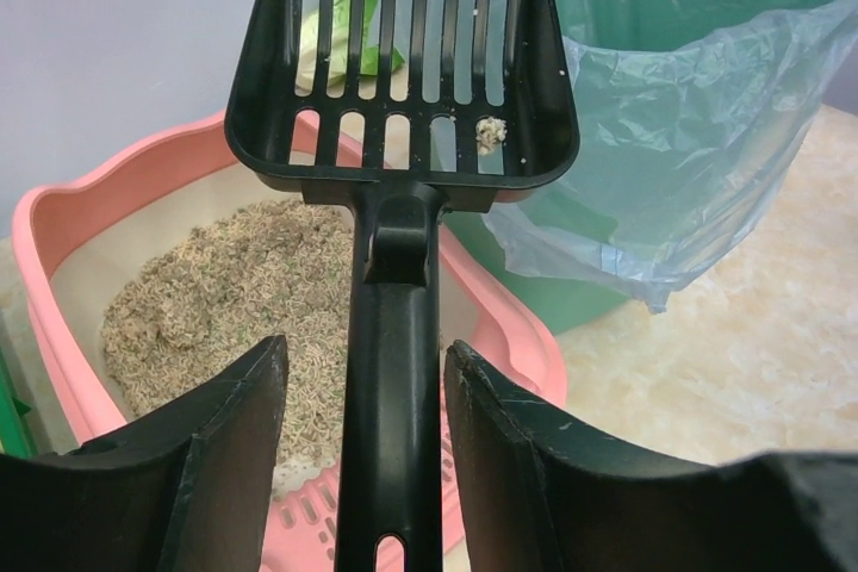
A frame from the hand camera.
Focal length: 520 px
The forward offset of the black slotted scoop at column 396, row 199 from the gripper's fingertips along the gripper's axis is 1.8 centimeters.
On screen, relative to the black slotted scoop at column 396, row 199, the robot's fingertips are lower.
